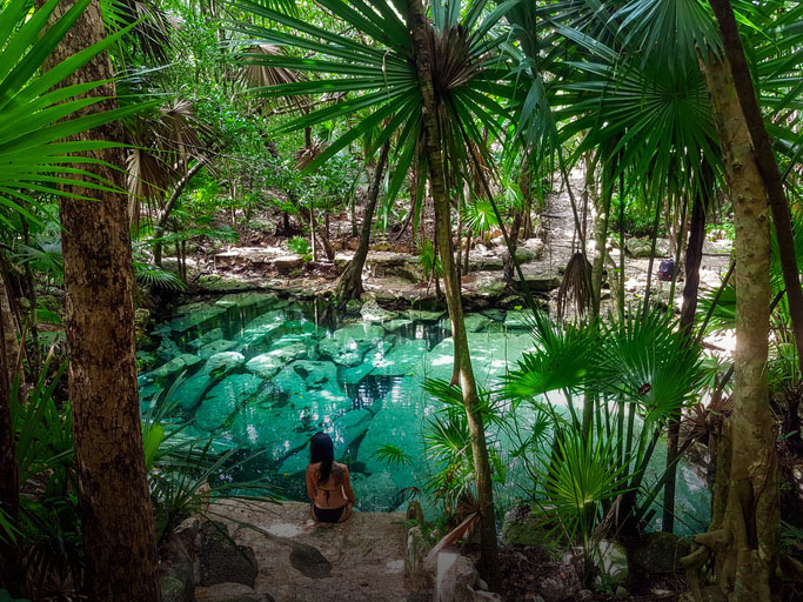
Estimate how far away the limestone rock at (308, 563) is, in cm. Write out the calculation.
Endpoints: (291, 547), (330, 574)
Real size ≈ 30.3 cm
Size in pixels = √((330 - 291)² + (574 - 547)²) = 47 px
Focal length ≈ 470 px
Distance = focal length · real size / size in pixels = 470 · 30.3 / 47 = 303.0 cm
